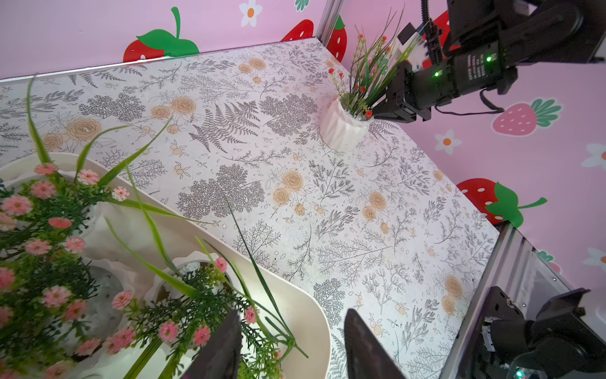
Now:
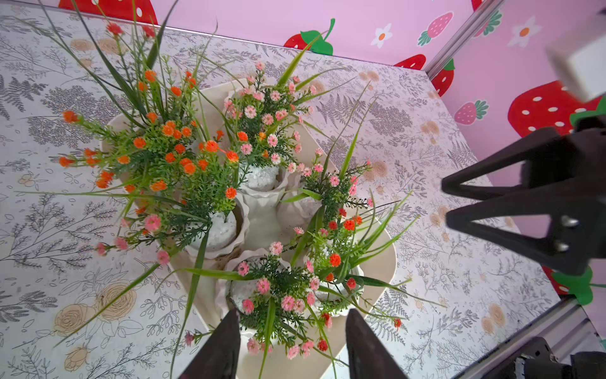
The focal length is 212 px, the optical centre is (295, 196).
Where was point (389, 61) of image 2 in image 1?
[273, 37]
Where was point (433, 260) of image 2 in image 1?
[379, 263]
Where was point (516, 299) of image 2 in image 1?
[465, 257]
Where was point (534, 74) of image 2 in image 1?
[418, 13]
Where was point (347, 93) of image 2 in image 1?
[229, 99]
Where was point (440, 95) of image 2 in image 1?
[340, 60]
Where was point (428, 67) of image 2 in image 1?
[319, 30]
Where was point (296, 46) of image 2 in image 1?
[143, 57]
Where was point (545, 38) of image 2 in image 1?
out of view
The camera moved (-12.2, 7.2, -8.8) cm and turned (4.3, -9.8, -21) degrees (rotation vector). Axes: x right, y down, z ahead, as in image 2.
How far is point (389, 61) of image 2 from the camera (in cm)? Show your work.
Same point in image 1: (273, 37)
Lens distortion: small, but non-square pixels can throw off triangulation
Depth ≈ 68.5 cm
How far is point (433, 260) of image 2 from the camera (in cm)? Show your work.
Same point in image 1: (379, 263)
Lens distortion: small
With the camera's turn undone = (379, 263) rotated by (-4.3, 9.8, 21) degrees = (390, 323)
Parallax in y = 323 - 260 = 63 px
Pixels from centre = 323 - 196 = 127 px
Depth = (focal length × move down - pixels from centre × move ahead) / parallax = (212 × 7.2 - 127 × (-8.8)) / 63 = (1526.4 - (-1117.6)) / 63 = 2644 / 63 = 42.0 cm
